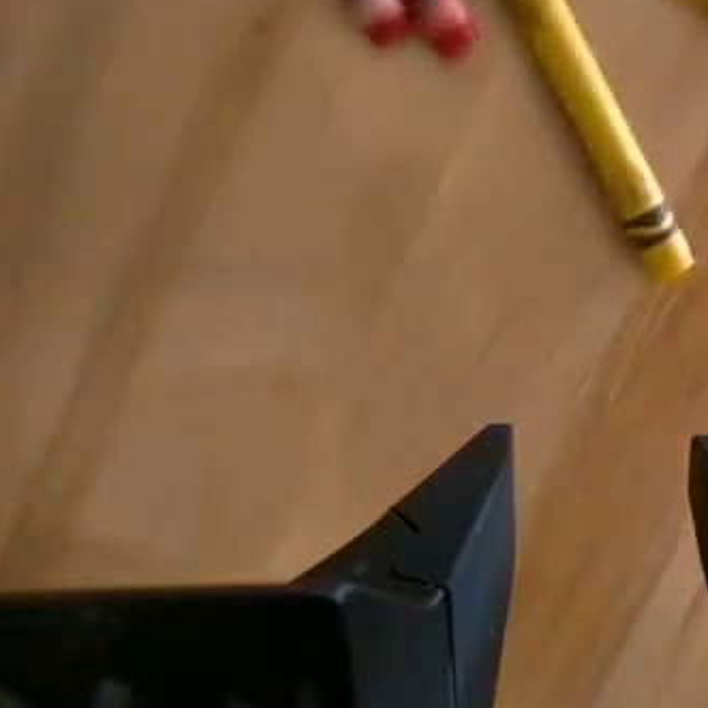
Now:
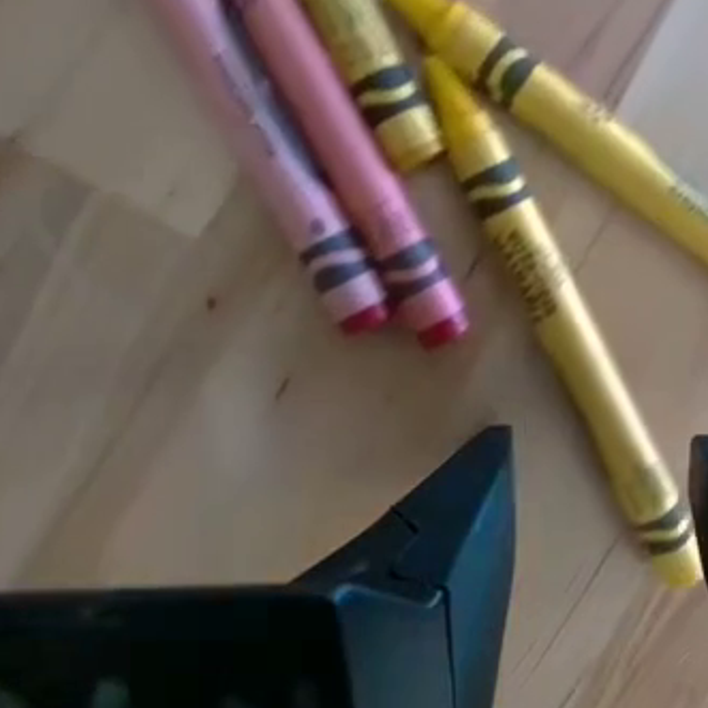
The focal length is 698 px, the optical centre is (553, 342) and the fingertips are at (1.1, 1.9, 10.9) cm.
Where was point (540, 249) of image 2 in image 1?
out of view
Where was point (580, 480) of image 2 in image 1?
[577, 194]
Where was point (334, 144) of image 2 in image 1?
out of view
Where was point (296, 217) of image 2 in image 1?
out of view
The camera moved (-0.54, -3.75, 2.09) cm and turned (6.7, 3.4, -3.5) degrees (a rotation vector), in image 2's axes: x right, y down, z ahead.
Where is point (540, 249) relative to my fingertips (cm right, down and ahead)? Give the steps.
In image 1: out of view, so can't triangulate
Depth ≈ 10.5 cm
Right of the camera = (x - centre x) * depth / focal length = (540 - 553) * 10.5 / 698 = -0.2 cm
Down from the camera = (y - centre y) * depth / focal length = (249 - 342) * 10.5 / 698 = -1.4 cm
Offset = (right, down, depth) - fingertips = (-0.2, -1.4, 10.5) - (1.1, 1.9, 10.9) = (-1.3, -3.3, -0.4) cm
Between the fingers? no
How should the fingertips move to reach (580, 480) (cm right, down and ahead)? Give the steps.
In image 1: (577, 194)
Lens distortion: small
Corrected for the turn = (577, 194) rotated by (-6.7, -3.4, 3.5) degrees = (542, 278)
Parallax in y = 278 - 480 = -202 px
Pixels from centre = 278 - 342 = -64 px
Depth = (focal length * move down - pixels from centre * move ahead) / parallax = (698 * (-3.75) - (-64) * 2.09) / (-202) = (-2617.5 - (-133.76)) / (-202) = -2483.74 / (-202) = 12.3 cm
Right of the camera = (x - centre x) * depth / focal length = (580 - 553) * 12.3 / 698 = 0.5 cm
Down from the camera = (y - centre y) * depth / focal length = (480 - 342) * 12.3 / 698 = 2.4 cm
Offset = (right, down, depth) - fingertips = (0.5, 2.4, 12.3) - (1.1, 1.9, 10.9) = (-0.6, 0.5, 1.4) cm
Between the fingers? maybe
